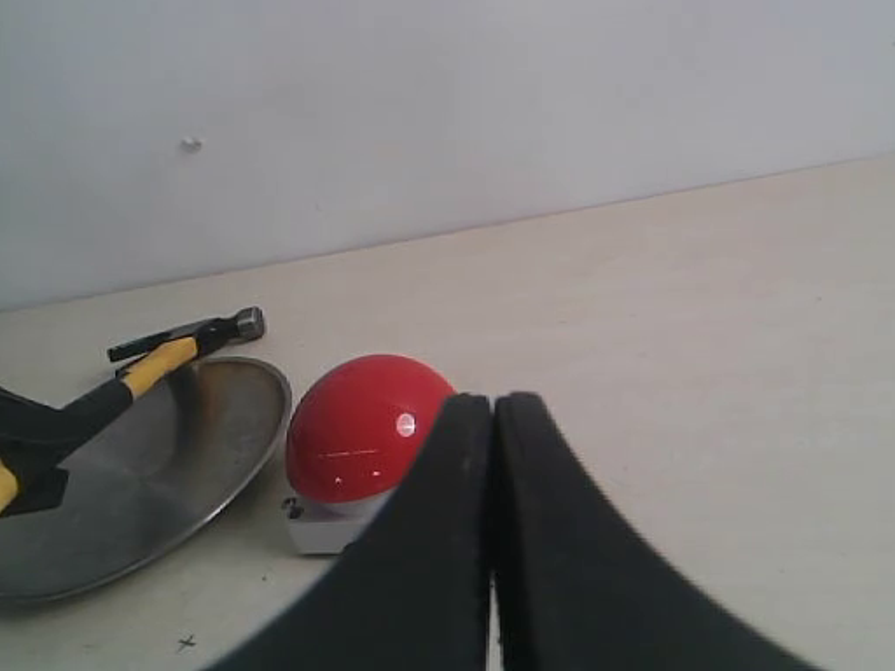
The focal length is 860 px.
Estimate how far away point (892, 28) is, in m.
0.577
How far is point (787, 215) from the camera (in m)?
0.581
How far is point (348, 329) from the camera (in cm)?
61.4
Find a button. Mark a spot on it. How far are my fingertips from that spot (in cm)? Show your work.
Where the fingertips would meet: pixel (494, 461), depth: about 12.0 cm
Button: pixel (362, 427), depth: about 38.3 cm
Forward = object depth - fingertip depth = 38.3 - 12.0 = 26.3 cm
Right of the fingertips: about -5.5 cm
Down from the fingertips: about 5.9 cm
Straight-line distance = sqrt(forward^2 + right^2 + down^2) = sqrt(26.3^2 + (-5.5)^2 + 5.9^2) = 27.5 cm
